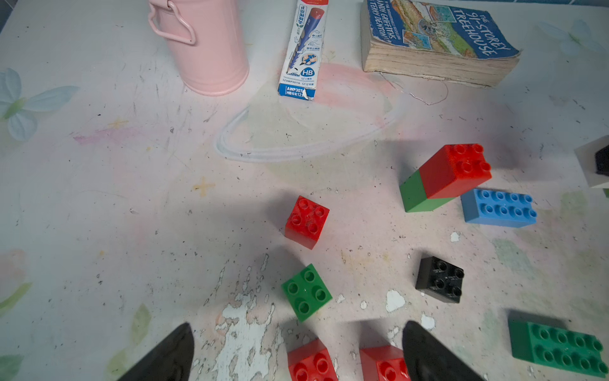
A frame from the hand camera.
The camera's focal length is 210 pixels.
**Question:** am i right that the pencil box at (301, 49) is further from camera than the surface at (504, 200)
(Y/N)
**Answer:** Y.

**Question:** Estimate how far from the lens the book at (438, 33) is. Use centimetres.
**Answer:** 30

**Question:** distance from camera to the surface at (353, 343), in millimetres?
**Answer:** 200

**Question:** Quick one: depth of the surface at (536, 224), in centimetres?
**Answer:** 25

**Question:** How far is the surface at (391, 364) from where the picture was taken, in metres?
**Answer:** 0.16

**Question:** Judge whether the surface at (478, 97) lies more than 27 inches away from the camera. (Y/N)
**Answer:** N.

